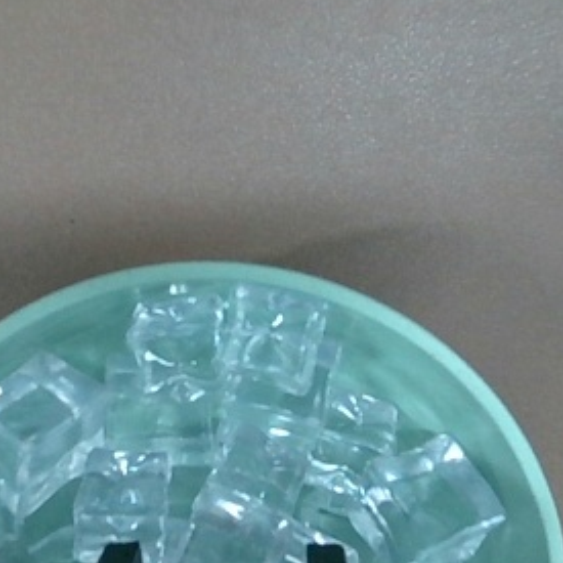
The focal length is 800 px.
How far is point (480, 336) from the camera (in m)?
0.193
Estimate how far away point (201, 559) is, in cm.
16.5
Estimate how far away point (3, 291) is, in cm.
18.9
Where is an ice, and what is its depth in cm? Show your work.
Location: (426, 510)
Endpoints: (371, 543), (477, 470)
Size in pixels = √((477 − 371)² + (543 − 470)²) = 129 px
True size ≈ 2.8 cm
Distance = focal length × true size ÷ size in pixels = 800 × 2.8 ÷ 129 = 17.4 cm
